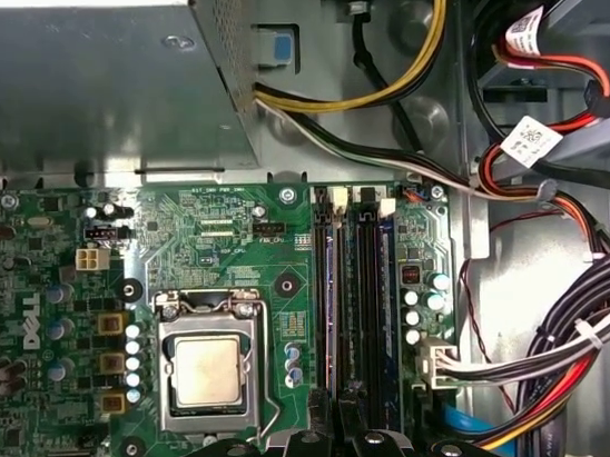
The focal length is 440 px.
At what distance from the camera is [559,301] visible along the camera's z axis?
0.171 meters

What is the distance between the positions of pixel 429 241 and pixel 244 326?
0.319 feet

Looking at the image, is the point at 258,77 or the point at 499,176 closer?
the point at 499,176

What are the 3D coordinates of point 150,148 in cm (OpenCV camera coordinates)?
(-6.1, -3.1, 17.4)

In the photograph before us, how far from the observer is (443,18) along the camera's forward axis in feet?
0.522

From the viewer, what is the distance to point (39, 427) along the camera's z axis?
20.5 centimetres

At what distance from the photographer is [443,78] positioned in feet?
0.753

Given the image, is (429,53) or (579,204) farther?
(579,204)

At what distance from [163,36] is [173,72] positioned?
0.058ft

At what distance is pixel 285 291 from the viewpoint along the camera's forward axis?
0.212 meters

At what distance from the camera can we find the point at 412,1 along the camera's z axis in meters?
0.232

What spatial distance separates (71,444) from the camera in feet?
0.673

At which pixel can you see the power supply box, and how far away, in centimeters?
(87, 73), 9.9 centimeters

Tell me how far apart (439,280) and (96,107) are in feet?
0.521

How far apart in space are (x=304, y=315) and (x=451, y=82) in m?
0.141

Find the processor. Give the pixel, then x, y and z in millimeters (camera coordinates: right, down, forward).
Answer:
[210,373], at (-44, 67, 203)

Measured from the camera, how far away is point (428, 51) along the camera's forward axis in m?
0.165

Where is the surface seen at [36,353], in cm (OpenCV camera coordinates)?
(-12.8, 5.9, 20.7)

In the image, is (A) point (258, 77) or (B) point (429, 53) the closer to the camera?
(B) point (429, 53)
